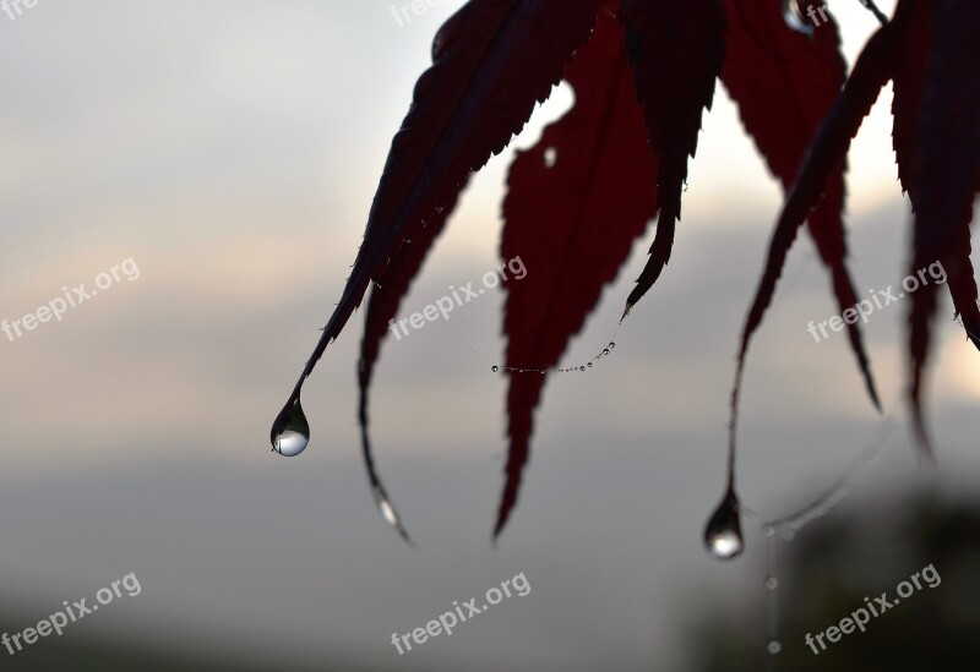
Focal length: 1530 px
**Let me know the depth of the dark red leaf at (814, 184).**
Approximately 15.9 centimetres.

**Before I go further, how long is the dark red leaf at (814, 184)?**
I make the dark red leaf at (814, 184) about 5.0 centimetres.

